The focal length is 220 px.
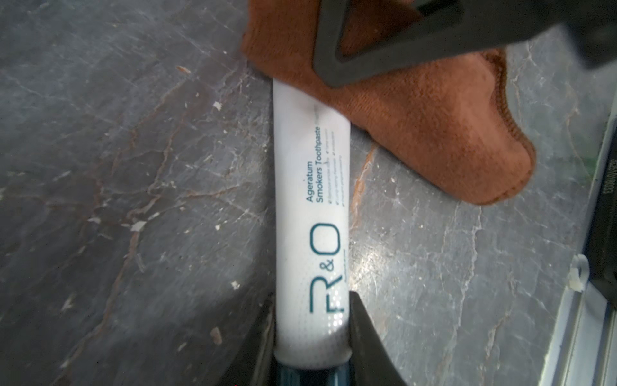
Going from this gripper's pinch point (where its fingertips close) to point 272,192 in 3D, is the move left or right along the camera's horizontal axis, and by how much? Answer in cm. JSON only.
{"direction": "left", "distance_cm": 1.9}

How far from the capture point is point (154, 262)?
0.298 feet

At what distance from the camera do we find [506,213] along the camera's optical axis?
15.2 cm

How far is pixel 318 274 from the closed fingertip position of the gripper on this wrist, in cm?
2.8

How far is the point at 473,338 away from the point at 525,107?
18.7 cm

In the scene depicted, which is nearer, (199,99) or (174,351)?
(174,351)

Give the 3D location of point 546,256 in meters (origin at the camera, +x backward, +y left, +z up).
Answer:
(-0.153, -0.168, -0.045)

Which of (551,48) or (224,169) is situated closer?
(224,169)

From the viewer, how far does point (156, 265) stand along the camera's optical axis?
0.297 ft

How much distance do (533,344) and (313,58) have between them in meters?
0.203

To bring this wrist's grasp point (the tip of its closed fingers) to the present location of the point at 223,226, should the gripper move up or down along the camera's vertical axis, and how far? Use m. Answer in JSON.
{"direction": "up", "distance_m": 0.034}

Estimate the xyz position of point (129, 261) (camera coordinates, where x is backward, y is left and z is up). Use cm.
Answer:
(-8.9, 7.4, -2.8)

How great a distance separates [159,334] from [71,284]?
0.037 metres

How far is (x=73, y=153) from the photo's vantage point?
0.301 ft

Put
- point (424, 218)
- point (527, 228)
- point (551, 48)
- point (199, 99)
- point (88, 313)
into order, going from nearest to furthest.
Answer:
point (88, 313)
point (199, 99)
point (424, 218)
point (527, 228)
point (551, 48)

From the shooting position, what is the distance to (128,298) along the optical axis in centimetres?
8.6

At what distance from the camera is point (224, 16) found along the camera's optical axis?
127mm

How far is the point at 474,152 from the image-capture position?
11.0 centimetres

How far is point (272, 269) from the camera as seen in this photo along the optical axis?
0.102 m

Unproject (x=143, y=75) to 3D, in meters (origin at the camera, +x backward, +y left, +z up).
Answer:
(-0.107, 0.083, 0.053)

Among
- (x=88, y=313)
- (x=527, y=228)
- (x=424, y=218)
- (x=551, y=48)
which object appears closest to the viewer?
(x=88, y=313)

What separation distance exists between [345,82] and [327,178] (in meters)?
0.045

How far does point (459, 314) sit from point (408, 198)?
68mm

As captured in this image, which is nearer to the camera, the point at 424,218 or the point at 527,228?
the point at 424,218

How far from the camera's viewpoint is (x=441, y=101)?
0.097 meters

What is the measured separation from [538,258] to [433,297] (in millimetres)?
95

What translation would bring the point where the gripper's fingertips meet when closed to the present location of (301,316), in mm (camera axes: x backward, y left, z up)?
(22, 3, 10)
